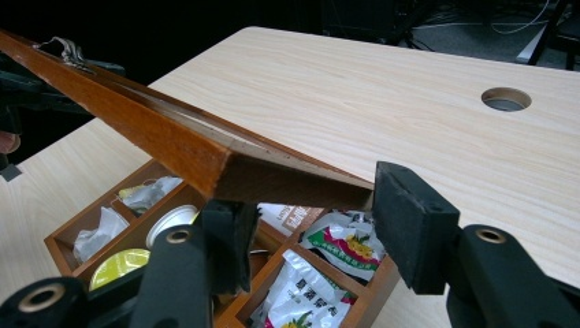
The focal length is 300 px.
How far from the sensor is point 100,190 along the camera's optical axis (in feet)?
1.247

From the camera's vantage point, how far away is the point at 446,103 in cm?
36.8

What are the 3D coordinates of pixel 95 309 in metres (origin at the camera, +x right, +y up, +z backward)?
(-0.040, -0.030, -0.061)

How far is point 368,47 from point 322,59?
8.2 centimetres

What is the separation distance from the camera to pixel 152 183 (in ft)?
0.958

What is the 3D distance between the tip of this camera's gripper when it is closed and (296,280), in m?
0.115

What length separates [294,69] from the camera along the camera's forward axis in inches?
19.79

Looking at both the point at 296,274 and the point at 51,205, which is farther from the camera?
the point at 51,205

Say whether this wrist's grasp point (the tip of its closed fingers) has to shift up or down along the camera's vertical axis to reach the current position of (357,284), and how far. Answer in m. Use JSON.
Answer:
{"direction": "down", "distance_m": 0.069}

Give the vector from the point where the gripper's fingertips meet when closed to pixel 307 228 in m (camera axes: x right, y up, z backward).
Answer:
(0.004, -0.042, -0.109)

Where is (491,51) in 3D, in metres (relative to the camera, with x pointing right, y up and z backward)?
(1.034, 0.575, -1.507)

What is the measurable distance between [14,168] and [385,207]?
0.586 metres

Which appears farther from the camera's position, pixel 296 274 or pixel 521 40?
pixel 521 40

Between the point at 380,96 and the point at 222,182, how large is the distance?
1.253 feet

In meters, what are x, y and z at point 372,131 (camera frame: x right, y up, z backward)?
(0.100, 0.038, -0.357)

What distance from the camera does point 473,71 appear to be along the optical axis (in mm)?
404

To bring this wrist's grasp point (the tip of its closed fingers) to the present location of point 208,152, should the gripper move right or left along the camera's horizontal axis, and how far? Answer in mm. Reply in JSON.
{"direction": "left", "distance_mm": 25}

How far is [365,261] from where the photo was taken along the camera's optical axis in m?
0.200

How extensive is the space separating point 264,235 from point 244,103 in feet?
0.914

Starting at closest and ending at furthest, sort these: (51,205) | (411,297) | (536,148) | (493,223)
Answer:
1. (411,297)
2. (493,223)
3. (536,148)
4. (51,205)

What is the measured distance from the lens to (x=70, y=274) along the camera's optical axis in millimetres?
235

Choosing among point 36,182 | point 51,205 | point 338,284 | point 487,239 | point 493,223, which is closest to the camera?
point 487,239

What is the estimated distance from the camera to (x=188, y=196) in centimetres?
28.3

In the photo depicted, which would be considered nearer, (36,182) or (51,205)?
(51,205)

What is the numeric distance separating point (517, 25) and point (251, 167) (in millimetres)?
2136

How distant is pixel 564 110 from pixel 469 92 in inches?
3.70

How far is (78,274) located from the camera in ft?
0.771
